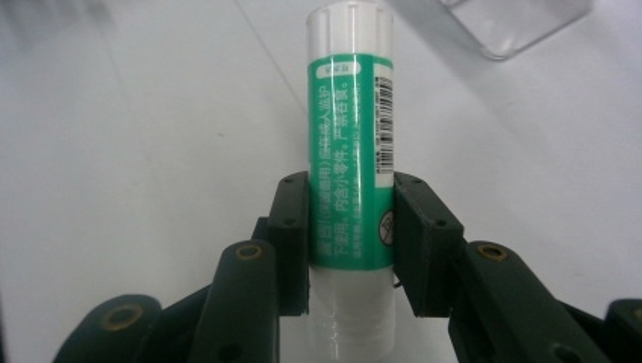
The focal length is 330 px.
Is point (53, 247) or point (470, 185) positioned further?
point (53, 247)

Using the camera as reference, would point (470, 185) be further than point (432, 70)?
No

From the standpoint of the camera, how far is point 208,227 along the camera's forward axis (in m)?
0.169

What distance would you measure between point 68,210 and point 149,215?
2.12 inches

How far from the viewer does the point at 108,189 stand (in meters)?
0.188

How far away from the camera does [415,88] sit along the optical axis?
0.171 m

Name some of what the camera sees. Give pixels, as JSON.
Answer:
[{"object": "green-and-white glue stick", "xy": [350, 174]}]

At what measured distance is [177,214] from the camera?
17.5 centimetres

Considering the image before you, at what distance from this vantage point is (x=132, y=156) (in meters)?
0.191

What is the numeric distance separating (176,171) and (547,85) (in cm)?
19.6

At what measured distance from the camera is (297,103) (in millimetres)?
181

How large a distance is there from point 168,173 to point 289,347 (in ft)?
0.368

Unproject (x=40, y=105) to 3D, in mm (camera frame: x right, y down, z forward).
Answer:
(-186, -51, 217)

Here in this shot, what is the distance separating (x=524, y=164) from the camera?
0.150m

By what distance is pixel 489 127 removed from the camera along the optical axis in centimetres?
15.8

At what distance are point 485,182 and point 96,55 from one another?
0.254m

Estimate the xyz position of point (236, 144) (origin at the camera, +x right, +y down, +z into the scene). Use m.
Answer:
(-0.046, -0.020, 0.181)

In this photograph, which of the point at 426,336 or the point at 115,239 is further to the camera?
the point at 115,239
